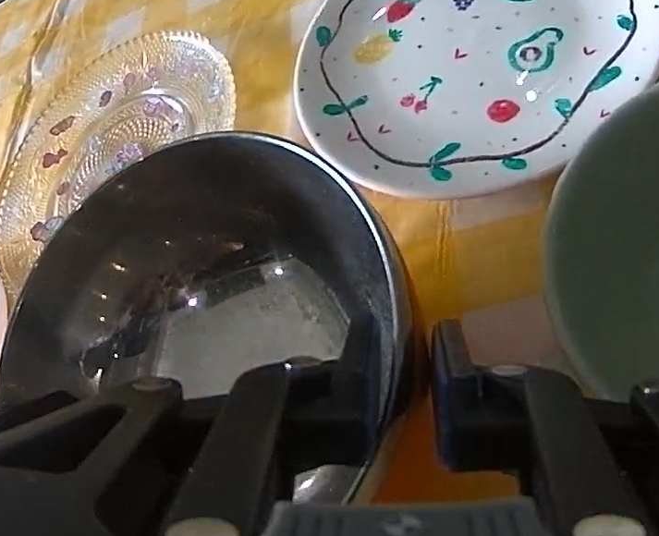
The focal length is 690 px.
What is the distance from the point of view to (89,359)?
0.18m

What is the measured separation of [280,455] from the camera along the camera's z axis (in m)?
0.08

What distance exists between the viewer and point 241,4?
0.32 metres

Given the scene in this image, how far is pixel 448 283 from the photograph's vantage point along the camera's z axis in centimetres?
21.1

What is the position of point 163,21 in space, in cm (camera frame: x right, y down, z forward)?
(-9.1, -12.8, 34.7)

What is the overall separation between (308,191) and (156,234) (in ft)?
0.16

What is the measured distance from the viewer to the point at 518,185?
0.20 metres

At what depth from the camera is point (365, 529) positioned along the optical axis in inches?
2.40

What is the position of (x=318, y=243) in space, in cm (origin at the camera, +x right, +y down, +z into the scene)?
(-0.3, -0.6, 16.3)

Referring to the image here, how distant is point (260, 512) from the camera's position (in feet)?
0.22

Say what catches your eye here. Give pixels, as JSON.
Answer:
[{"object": "clear glass plate", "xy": [115, 132]}]

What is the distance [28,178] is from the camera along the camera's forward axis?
0.34 m

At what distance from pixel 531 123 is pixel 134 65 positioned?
0.20 m

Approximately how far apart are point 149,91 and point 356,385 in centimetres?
25.1

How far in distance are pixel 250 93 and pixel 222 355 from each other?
0.494 ft

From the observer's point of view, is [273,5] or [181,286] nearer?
[181,286]

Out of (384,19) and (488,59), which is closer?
(488,59)

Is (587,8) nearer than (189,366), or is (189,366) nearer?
(189,366)
